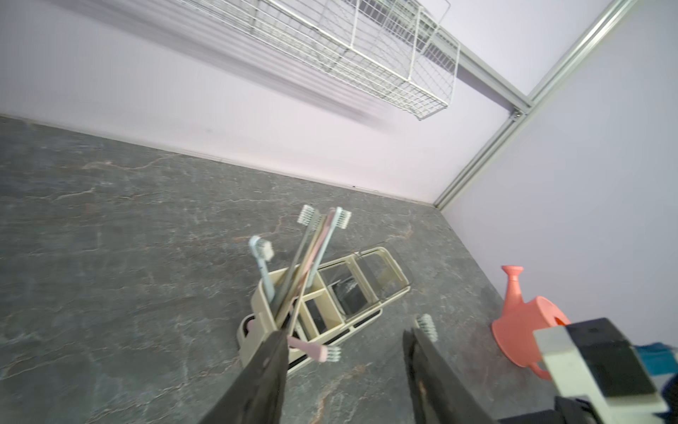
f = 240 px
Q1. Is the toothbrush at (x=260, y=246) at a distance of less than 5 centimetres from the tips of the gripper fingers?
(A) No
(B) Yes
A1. A

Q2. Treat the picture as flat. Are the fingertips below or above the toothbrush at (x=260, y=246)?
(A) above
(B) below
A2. B

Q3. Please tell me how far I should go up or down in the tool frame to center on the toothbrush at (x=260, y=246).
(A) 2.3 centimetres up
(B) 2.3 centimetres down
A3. B

